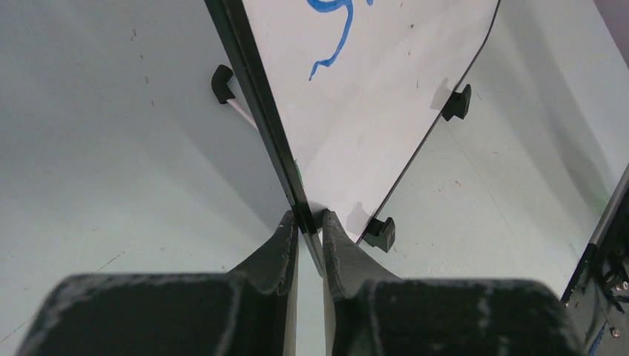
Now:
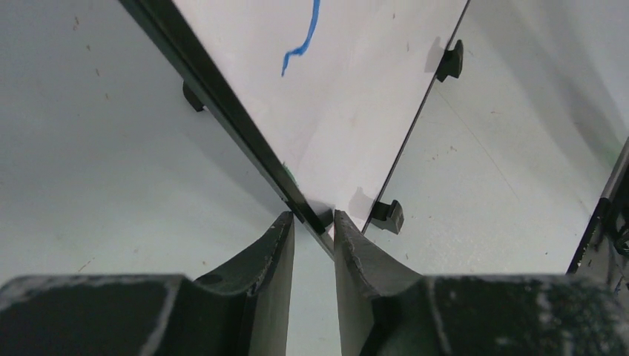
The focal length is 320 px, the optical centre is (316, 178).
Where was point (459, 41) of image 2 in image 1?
[468, 86]
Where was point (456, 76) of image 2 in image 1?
[461, 116]
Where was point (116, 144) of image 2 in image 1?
[155, 147]
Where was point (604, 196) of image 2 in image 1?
[592, 241]
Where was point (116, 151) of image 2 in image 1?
[155, 153]
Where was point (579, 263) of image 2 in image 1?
[567, 304]
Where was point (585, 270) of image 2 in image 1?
[572, 311]
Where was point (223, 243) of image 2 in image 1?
[242, 250]
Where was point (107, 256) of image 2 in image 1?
[135, 250]
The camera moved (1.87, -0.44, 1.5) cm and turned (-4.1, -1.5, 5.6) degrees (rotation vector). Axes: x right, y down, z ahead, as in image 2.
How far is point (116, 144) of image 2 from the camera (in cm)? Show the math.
In image 1: (155, 147)
Lens distortion: small
With the camera's turn undone = (155, 147) rotated by (4.1, 1.5, -5.6) degrees = (161, 140)
Shift in x = 161 - 116 = 45 px
Pixels from centre = 161 - 316 = -155 px
Depth = (focal length · move right - pixels from centre · move ahead) / shift = (320 · 1.87 - (-155) · 1.5) / 45 = (598.4 - (-232.5)) / 45 = 830.9 / 45 = 18.5 cm
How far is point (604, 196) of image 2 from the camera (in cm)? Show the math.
In image 1: (592, 241)
Lens distortion: small
With the camera's turn undone = (592, 241) rotated by (4.1, 1.5, -5.6) degrees = (608, 191)
Shift in y = 191 - 196 = -5 px, too small to triangulate
Estimated depth ≈ 36.8 cm
